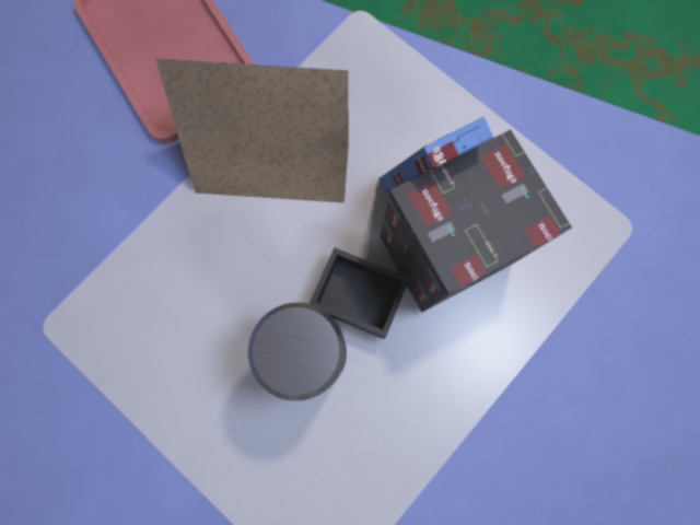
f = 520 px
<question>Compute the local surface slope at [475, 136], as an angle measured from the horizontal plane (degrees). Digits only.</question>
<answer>15</answer>
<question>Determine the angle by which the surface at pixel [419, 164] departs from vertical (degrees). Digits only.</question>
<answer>0</answer>
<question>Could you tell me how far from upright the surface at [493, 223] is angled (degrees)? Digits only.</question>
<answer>90</answer>
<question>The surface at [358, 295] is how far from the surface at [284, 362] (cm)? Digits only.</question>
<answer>14.1</answer>
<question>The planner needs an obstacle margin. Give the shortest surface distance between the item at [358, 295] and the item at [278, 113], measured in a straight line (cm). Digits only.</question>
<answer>5.1</answer>
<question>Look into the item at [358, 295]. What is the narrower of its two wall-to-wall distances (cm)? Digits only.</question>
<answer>4.5</answer>
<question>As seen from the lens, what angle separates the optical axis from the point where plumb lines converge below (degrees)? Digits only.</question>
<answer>11</answer>
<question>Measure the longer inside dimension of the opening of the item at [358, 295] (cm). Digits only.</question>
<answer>6.1</answer>
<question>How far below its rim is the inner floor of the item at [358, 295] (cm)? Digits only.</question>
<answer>3.2</answer>
